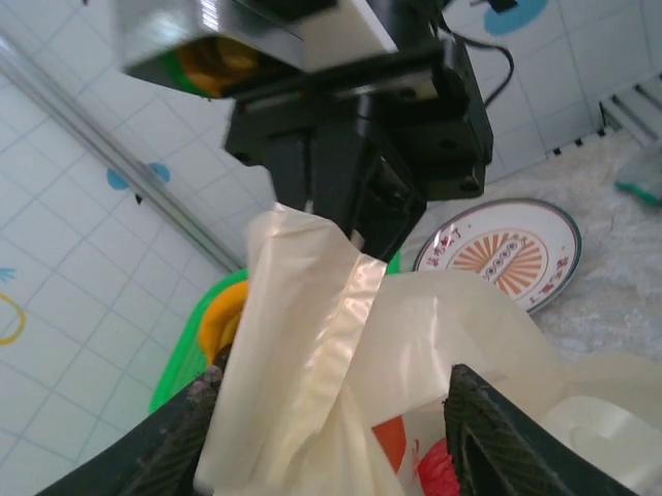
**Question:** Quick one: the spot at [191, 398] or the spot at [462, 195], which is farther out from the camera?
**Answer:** the spot at [462, 195]

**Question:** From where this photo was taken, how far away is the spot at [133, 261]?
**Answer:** about 709 mm

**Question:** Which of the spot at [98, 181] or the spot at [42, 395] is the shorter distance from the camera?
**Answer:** the spot at [42, 395]

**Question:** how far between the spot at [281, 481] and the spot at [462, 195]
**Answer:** about 130 mm

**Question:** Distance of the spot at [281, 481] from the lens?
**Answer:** about 89 mm

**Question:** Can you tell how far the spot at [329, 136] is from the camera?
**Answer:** about 142 mm

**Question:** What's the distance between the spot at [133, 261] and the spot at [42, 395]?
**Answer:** about 252 mm

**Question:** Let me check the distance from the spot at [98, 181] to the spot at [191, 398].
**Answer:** about 748 mm

